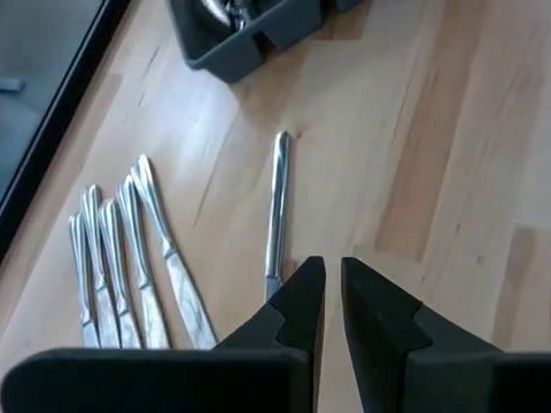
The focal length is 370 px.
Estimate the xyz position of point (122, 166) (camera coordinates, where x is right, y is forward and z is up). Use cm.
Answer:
(-14.7, 36.9, 3.8)

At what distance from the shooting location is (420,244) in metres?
0.22

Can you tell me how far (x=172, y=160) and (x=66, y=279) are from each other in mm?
148

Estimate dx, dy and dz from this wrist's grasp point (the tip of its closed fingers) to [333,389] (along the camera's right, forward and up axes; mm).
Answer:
(17, 106, -87)

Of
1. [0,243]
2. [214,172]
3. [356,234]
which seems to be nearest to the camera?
[356,234]

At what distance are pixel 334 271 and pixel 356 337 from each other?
0.507 ft

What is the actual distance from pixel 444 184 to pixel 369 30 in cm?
14.5

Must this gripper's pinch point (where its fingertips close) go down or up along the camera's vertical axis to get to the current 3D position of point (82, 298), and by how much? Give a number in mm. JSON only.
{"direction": "down", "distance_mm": 59}

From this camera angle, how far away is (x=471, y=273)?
20.2cm

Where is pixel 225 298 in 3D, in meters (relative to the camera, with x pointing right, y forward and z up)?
(-0.035, 0.268, -0.066)

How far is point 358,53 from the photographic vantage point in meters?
0.29

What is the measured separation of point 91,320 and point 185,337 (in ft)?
0.33

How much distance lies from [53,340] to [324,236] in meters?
0.26

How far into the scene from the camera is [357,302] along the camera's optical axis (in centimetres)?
8.2

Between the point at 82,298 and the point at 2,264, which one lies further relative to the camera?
the point at 2,264

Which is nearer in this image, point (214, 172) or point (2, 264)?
point (214, 172)

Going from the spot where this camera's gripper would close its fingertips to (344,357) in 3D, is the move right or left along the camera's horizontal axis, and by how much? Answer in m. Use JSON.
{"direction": "right", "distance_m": 0.024}

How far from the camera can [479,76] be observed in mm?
237

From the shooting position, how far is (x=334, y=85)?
0.29 metres

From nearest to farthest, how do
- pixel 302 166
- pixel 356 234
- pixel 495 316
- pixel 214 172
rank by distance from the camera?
1. pixel 495 316
2. pixel 356 234
3. pixel 302 166
4. pixel 214 172

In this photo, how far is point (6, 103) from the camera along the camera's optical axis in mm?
2374

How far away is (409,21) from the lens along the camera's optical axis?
0.906ft

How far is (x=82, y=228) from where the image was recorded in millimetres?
359

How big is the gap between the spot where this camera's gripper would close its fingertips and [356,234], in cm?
13.6

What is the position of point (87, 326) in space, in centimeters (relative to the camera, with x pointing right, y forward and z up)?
(-15.5, 31.7, -10.0)

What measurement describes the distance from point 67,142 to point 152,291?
23.0 cm
